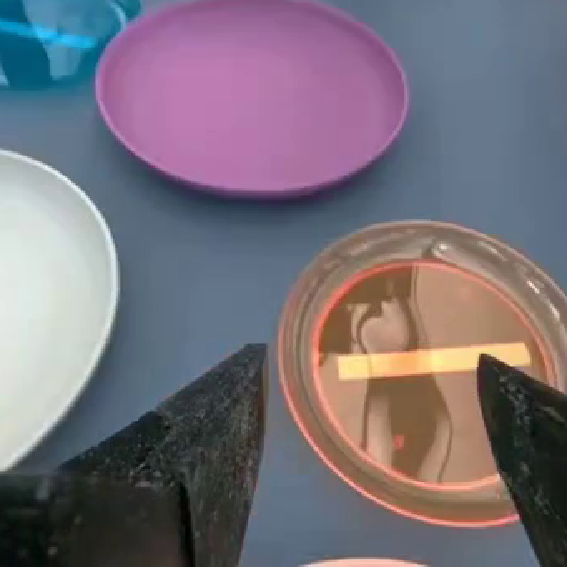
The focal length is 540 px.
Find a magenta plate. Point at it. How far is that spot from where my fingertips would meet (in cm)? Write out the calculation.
Where the fingertips would meet: pixel (365, 365), depth ≈ 10.9 cm
Magenta plate: pixel (253, 83), depth ≈ 36.1 cm
Forward = object depth - fingertip depth = 36.1 - 10.9 = 25.2 cm
Right of the fingertips ≈ -5.0 cm
Down from the fingertips ≈ -14.5 cm
Total distance = √(forward² + right² + down²) = √(25.2² + (-5.0)² + (-14.5)²) = 29.5 cm
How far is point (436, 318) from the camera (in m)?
0.277
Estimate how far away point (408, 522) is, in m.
0.222
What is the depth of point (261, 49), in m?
0.379
